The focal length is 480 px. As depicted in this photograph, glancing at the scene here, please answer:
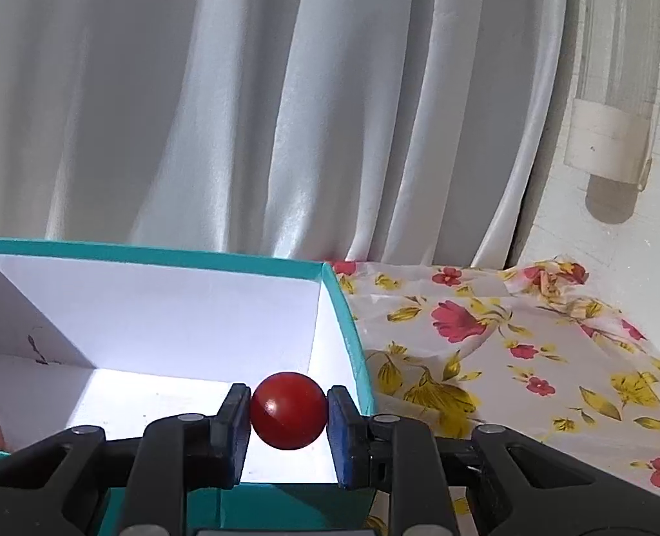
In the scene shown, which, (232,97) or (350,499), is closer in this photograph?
(350,499)

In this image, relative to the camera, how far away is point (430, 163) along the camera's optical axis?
0.595 m

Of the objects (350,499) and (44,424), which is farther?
(44,424)

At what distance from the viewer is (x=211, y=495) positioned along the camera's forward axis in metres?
0.145

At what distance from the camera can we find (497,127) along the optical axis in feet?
2.014

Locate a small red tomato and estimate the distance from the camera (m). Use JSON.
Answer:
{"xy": [288, 410], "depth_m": 0.124}

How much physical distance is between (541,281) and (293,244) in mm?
314

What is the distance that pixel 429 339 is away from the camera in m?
0.479

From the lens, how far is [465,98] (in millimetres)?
571

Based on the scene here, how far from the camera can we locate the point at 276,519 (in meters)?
0.153

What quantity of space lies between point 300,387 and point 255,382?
0.254 meters

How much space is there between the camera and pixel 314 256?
61.0 cm

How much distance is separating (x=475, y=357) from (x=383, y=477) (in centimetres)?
39.2

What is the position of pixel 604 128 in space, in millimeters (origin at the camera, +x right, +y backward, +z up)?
(304, -451, 153)

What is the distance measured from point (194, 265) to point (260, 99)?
26.3 cm

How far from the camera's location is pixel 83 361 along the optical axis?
352 millimetres

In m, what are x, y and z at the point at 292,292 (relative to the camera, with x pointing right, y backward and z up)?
(-0.026, -0.344, -0.017)

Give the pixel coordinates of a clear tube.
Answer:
[615, 29]

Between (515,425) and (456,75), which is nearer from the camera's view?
(515,425)
